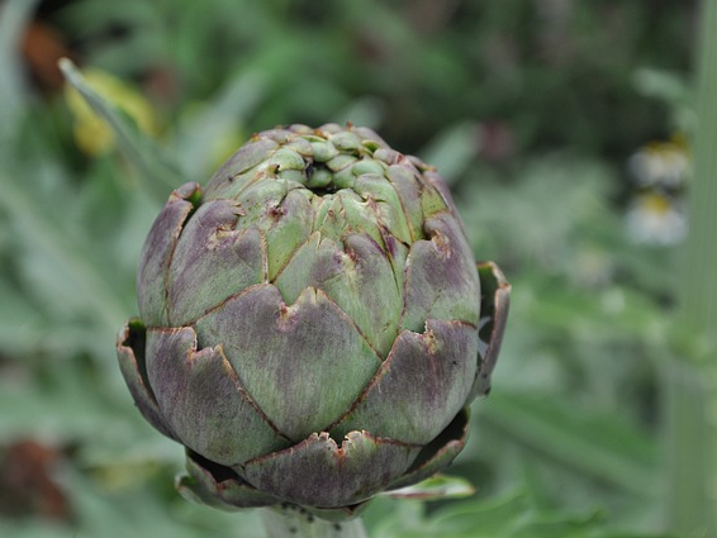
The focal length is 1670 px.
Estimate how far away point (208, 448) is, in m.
0.422
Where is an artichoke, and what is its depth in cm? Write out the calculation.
Pixel: (312, 322)
Endpoints: (240, 504), (384, 143)
Apparent size = sqrt((384 - 240)^2 + (504 - 143)^2) = 389 px
Actual size ≈ 9.8 cm
Distance from the camera = focal length * actual size / apparent size = 1670 * 9.8 / 389 = 42.1 cm
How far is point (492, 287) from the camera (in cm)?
44.9
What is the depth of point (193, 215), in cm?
43.3
